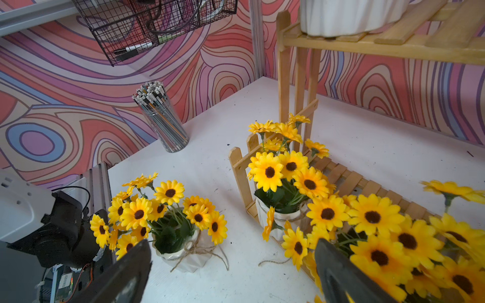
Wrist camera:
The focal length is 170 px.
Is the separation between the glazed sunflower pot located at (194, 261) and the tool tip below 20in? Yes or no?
Yes.
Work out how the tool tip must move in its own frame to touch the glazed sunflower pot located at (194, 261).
Left 2.7in, down 7.6in, forward 4.5in.
